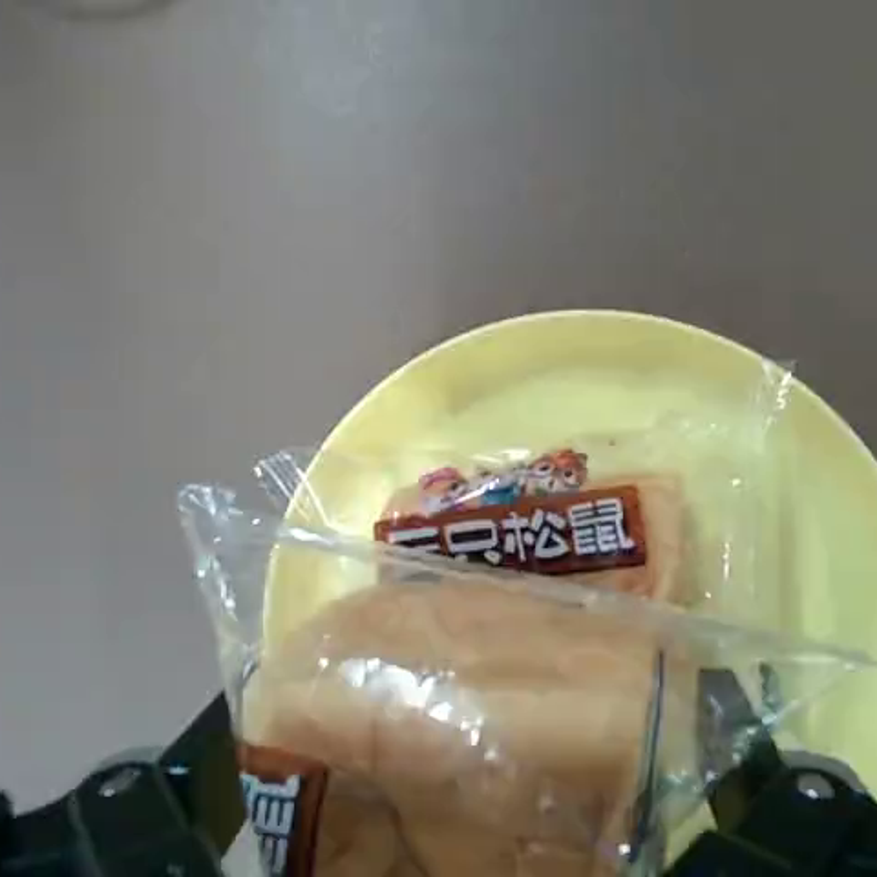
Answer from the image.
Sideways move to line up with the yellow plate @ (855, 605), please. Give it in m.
0.097 m right.
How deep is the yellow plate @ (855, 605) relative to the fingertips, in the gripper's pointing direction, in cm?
Around 4.0 cm.
